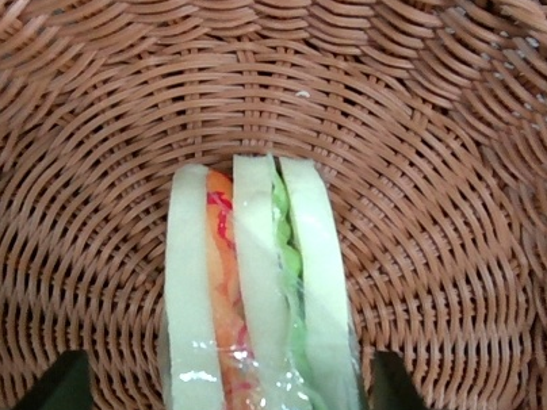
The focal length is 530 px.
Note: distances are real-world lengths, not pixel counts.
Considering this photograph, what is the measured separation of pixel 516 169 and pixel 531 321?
0.059 metres

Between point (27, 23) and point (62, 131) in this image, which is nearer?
point (27, 23)

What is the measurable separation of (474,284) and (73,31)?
0.161 m

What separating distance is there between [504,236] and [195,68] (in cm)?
12.5

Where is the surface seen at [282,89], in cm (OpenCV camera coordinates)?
(0.3, -4.0, 18.4)

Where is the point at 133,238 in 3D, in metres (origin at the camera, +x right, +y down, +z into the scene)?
(-0.052, 0.012, 0.194)

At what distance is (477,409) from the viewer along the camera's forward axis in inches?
7.79

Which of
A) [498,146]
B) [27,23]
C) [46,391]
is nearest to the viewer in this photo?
[46,391]

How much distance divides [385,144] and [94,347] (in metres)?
0.133

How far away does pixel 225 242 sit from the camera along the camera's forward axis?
0.480ft

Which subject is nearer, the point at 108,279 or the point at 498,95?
the point at 498,95

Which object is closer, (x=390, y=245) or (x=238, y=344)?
(x=238, y=344)

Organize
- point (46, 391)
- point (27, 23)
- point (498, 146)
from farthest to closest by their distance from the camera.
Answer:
point (498, 146) → point (27, 23) → point (46, 391)

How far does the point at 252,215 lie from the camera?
0.492 ft

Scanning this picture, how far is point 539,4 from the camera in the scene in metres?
0.140

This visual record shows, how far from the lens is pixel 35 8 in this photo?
0.503 feet

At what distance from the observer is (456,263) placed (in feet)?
0.621

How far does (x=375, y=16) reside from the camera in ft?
0.535

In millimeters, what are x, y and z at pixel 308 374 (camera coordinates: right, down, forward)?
(9, 42, 131)

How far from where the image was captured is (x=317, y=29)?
6.78 inches

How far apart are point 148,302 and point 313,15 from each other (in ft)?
0.387

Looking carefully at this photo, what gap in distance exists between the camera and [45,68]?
0.172 meters

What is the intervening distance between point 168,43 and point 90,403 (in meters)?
0.117
